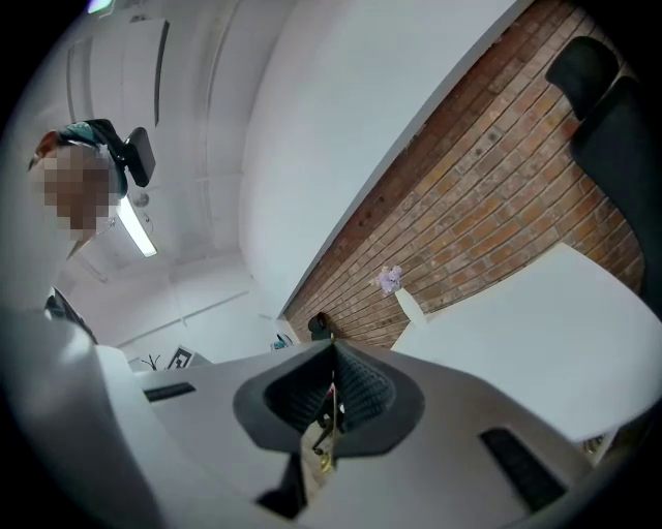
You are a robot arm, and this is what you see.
**Question:** How much is the distance from the point at 296,157 to the point at 303,246, in meters? Round it.
**Answer:** 0.6 metres

**Question:** Estimate how far the point at 224,225 lies from the point at 219,348 in the physical scene. (Unit: meters) Round it.
**Answer:** 2.1 metres

**Question:** If you stretched a string from the point at 422,234 straight to the point at 263,308, how long would it be, in meters? Round it.
**Answer:** 2.8 metres

**Question:** Where along the depth axis is the point at 303,246, counting from the camera, in meters? Round it.
**Answer:** 1.2 metres

**Question:** I need to know: is the point at 422,234 nearer the camera than the point at 296,157 is? True or false?
**Answer:** true

